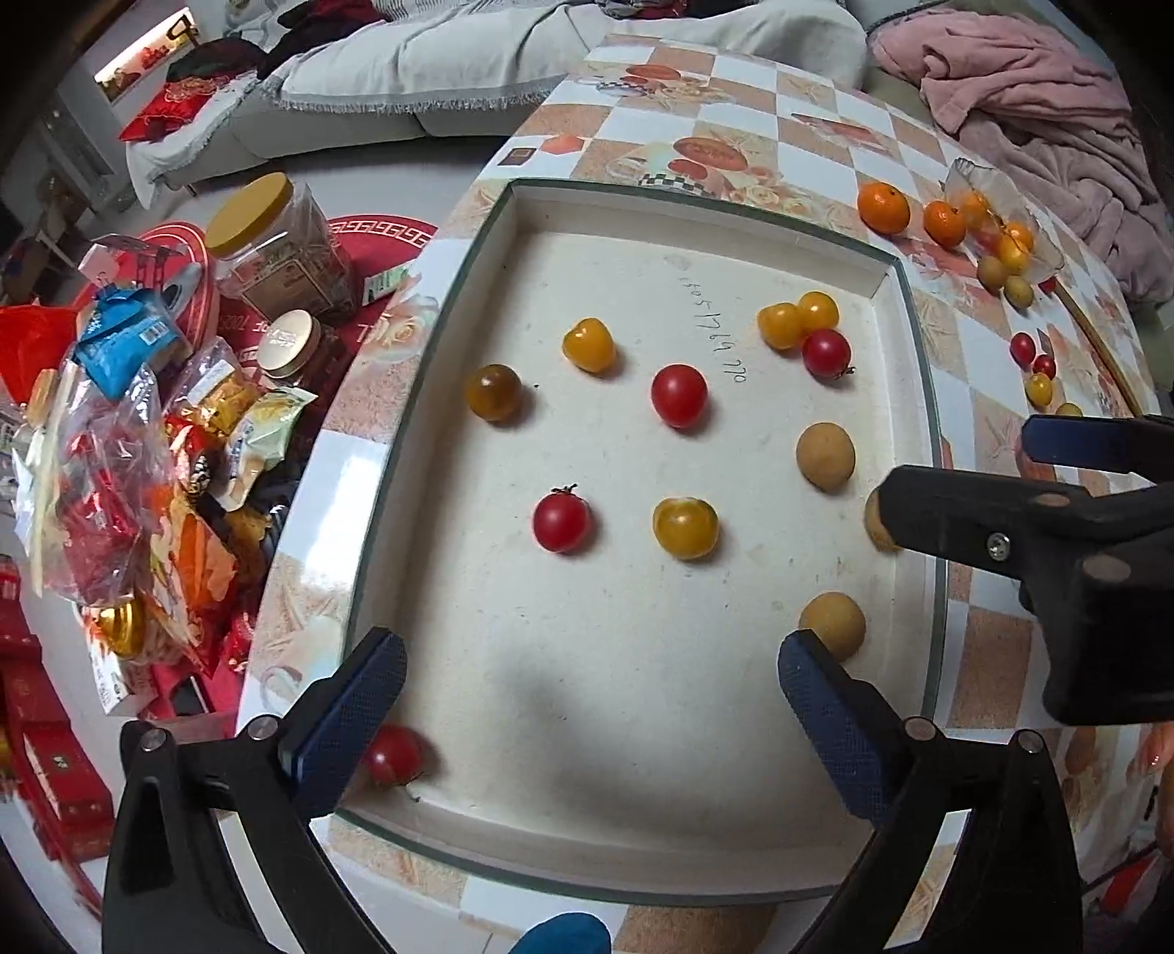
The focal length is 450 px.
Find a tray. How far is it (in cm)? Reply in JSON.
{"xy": [605, 717], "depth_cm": 15.3}
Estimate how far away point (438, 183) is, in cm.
97.9
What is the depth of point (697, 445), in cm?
17.9
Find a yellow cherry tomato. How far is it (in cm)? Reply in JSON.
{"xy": [687, 528], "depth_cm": 15.2}
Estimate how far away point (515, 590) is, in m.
0.166
